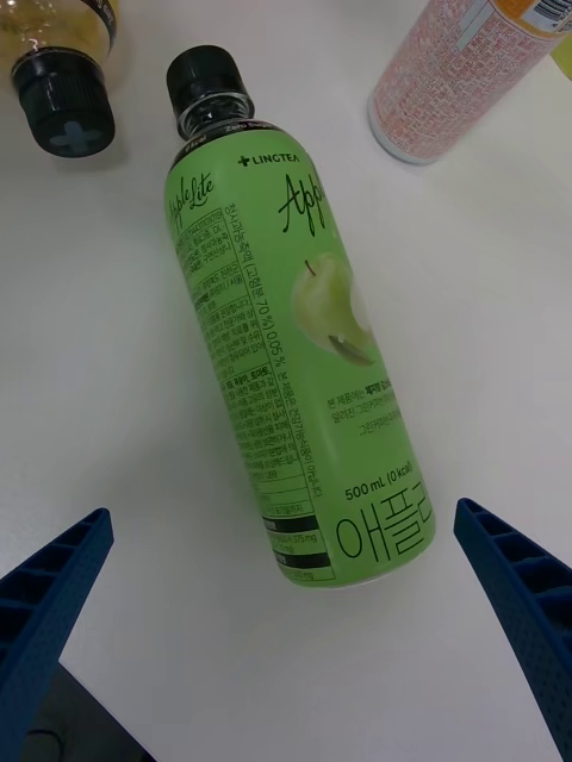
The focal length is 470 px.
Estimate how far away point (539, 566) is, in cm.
11.0
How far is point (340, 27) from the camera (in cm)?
25.5
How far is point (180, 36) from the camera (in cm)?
22.6
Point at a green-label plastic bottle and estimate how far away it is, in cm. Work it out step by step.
Position in the image: (279, 368)
Opposite edges: (192, 49), (369, 579)
Size in pixels = sqrt((369 - 192)^2 + (579 - 49)^2) = 559 px
Real size: about 20.4 cm
Depth = focal length * real size / size in pixels = 470 * 20.4 / 559 = 17.2 cm
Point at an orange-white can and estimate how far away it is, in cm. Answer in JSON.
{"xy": [459, 73], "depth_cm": 19.5}
